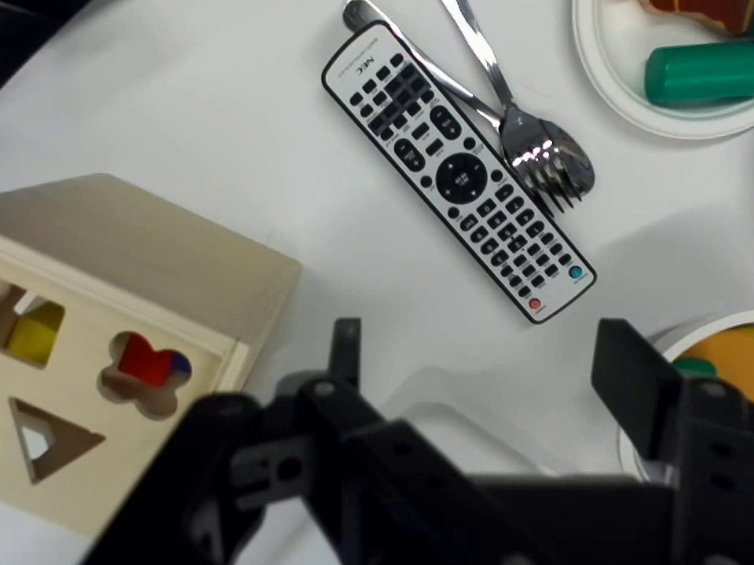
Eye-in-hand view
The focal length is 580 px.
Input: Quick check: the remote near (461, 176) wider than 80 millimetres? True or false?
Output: False
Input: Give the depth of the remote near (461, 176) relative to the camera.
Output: Roughly 34.5 centimetres
